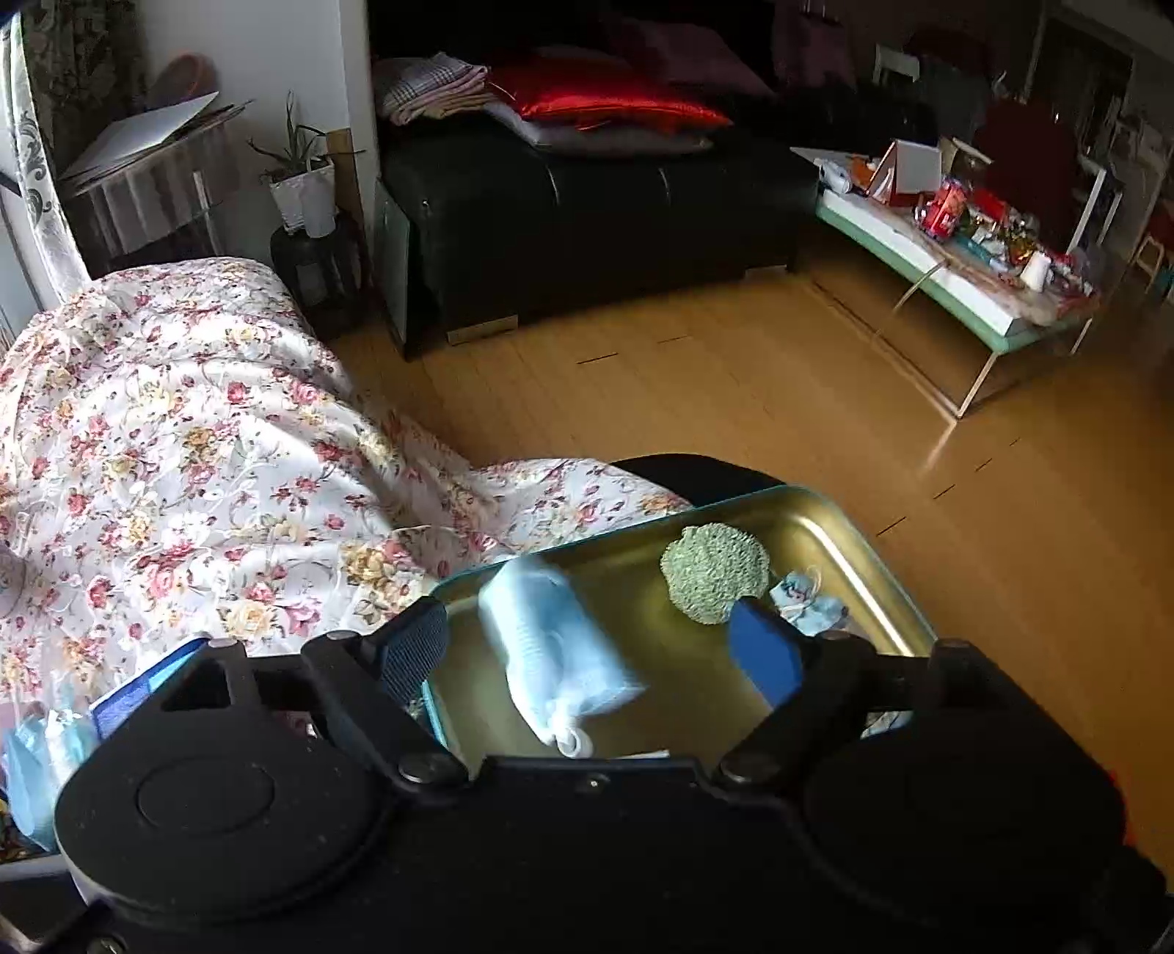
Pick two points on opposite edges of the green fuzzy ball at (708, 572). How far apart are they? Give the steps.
Physical span ≈ 6.1 cm
Edges: (670, 599), (756, 539)
Span in pixels = √((756 − 670)² + (599 − 539)²) = 105 px
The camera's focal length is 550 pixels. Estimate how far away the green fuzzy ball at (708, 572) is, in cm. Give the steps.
Depth = focal length × physical span / span in pixels = 550 × 6.1 / 105 = 32.0 cm
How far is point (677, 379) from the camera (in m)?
1.05
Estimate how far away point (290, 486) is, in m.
0.35
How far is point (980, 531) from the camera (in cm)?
84.4
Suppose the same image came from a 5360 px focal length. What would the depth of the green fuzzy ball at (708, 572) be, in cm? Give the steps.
Depth = focal length × physical span / span in pixels = 5360 × 6.1 / 105 = 311.4 cm
